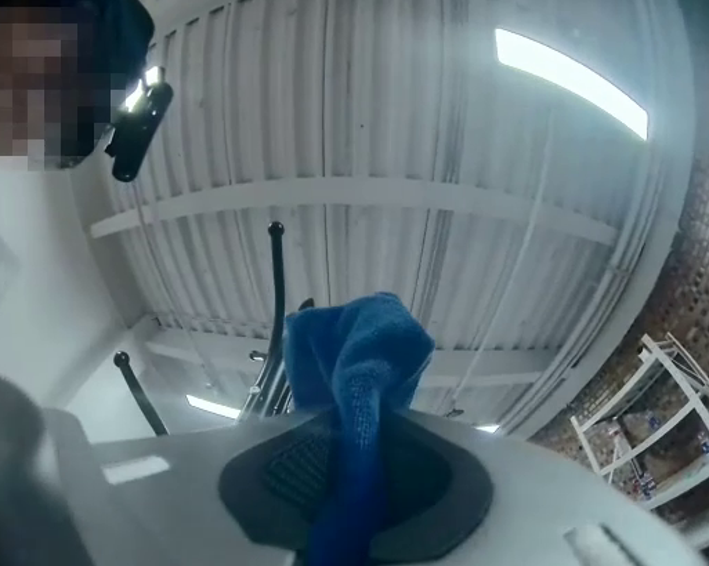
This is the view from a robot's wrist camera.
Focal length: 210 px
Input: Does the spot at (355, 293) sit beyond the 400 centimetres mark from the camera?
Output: nope
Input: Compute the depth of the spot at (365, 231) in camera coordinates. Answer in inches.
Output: Around 62.8 inches.
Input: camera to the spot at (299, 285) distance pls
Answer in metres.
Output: I'd estimate 1.909 metres.
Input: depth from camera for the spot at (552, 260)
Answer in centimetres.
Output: Roughly 146.8 centimetres from the viewpoint.
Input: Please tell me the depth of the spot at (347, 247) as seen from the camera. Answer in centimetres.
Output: The spot at (347, 247) sits about 167.8 centimetres away.
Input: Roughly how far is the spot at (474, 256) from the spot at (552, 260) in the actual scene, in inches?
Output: My estimate is 32.5 inches.
